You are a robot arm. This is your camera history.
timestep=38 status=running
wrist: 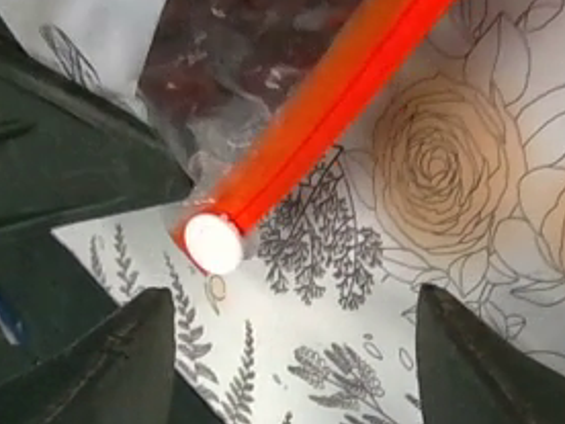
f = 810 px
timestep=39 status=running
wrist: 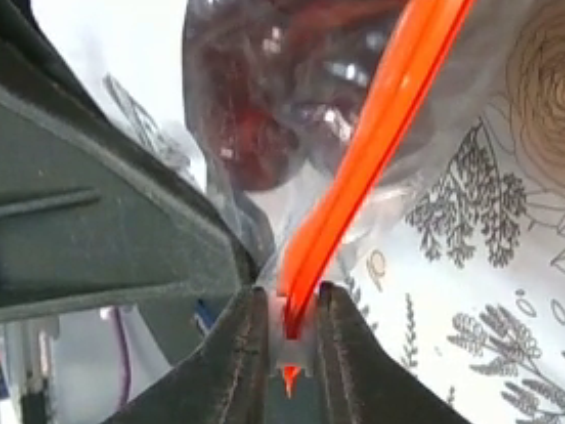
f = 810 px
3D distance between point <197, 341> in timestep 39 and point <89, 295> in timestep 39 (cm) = 23.4
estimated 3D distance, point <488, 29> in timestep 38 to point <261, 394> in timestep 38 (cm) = 12.3
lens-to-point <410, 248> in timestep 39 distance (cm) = 21.9
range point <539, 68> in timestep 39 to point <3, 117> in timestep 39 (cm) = 11.3
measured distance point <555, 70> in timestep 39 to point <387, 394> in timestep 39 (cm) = 9.4
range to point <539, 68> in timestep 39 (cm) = 16.5
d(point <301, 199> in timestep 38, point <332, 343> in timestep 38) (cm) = 3.7
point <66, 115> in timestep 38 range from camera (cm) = 17.2
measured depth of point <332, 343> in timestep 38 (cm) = 20.5
